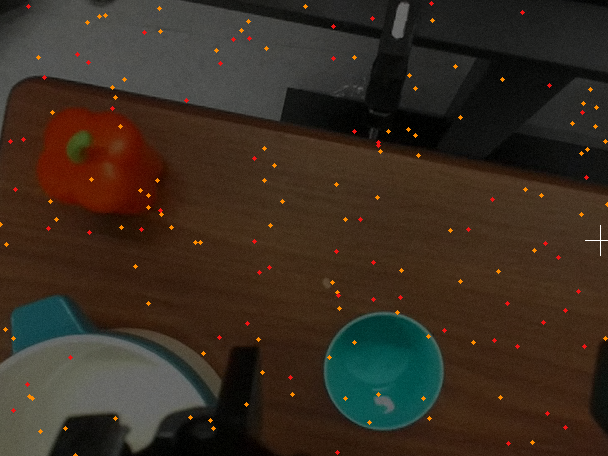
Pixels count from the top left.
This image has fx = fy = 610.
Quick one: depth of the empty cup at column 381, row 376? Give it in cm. It's roughly 32.0 centimeters from the lens.
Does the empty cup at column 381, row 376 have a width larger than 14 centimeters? no
